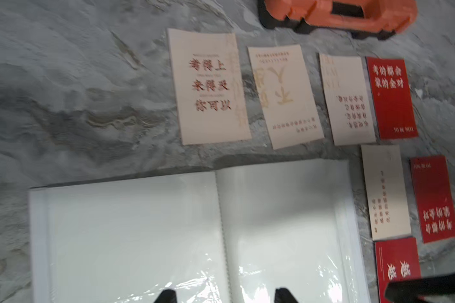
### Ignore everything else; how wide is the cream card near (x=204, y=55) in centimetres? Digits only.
9.2

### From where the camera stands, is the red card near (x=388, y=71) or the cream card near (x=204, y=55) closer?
cream card

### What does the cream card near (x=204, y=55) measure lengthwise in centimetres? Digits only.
14.1

